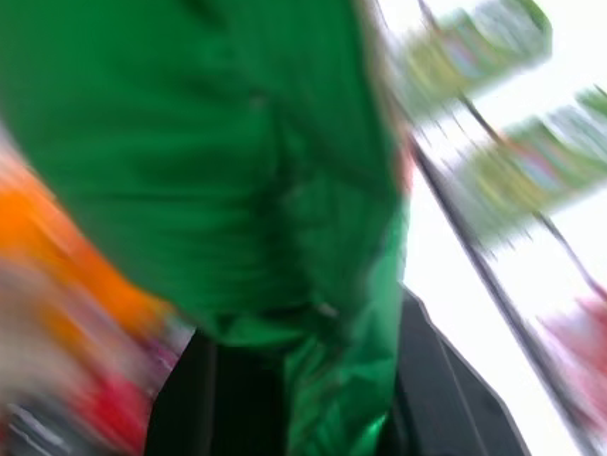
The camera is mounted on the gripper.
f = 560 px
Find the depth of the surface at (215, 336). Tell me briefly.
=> The camera is 0.068 metres from the surface at (215, 336).
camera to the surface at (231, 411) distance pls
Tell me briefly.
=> I'd estimate 0.062 metres.
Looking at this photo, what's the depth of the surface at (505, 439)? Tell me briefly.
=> 0.064 metres or so.
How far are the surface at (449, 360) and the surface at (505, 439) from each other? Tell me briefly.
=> Close to 0.010 metres.
